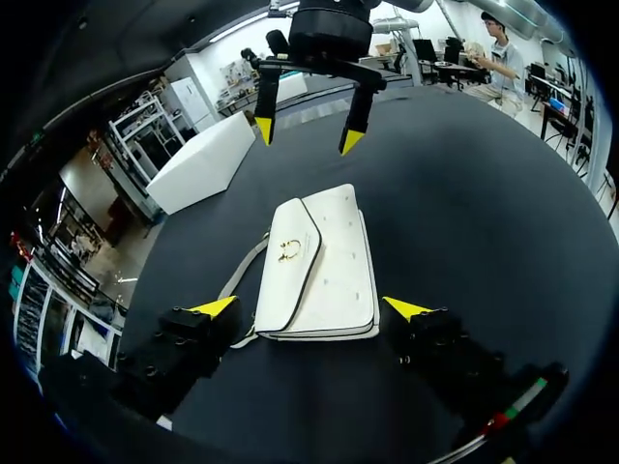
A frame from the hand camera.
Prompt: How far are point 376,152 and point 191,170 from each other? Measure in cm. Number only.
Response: 50.3

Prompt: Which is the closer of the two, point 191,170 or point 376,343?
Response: point 376,343

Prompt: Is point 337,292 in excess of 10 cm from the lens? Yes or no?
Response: yes

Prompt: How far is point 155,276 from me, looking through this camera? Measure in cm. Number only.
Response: 43.2

